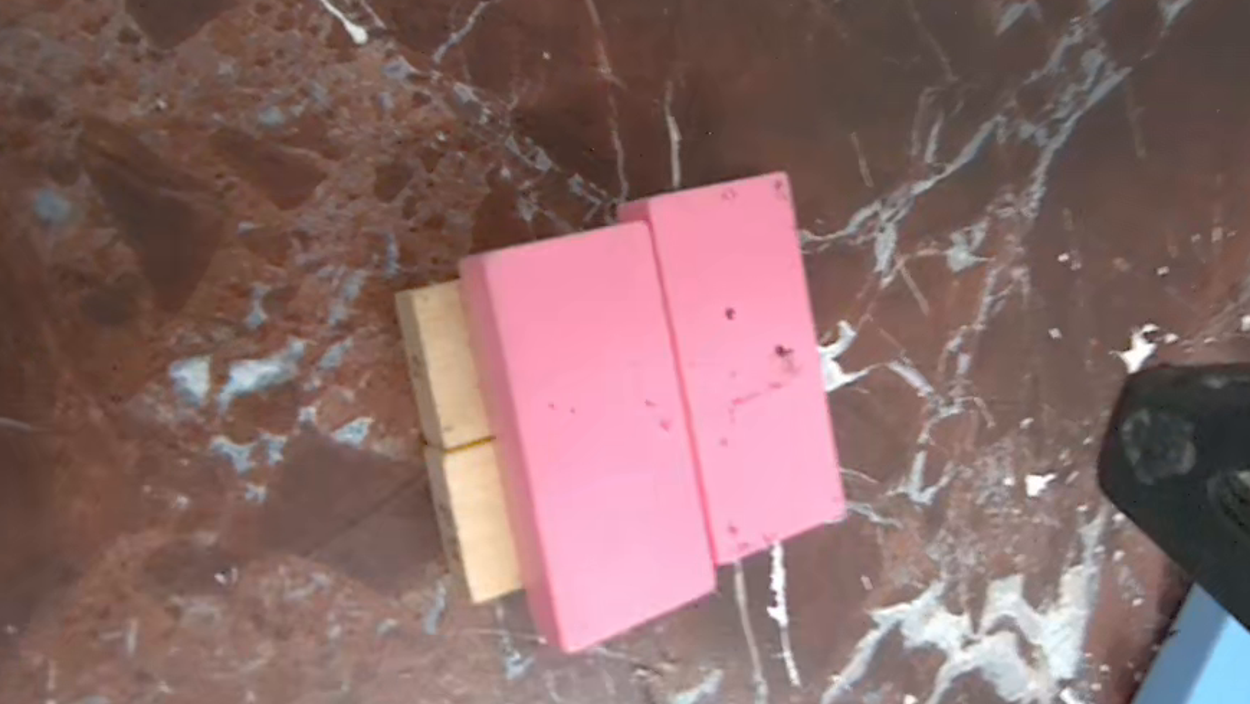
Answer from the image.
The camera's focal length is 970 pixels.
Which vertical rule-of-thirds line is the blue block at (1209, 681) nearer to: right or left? right
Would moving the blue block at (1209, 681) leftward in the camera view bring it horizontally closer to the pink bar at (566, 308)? yes
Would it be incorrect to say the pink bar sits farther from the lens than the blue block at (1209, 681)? yes
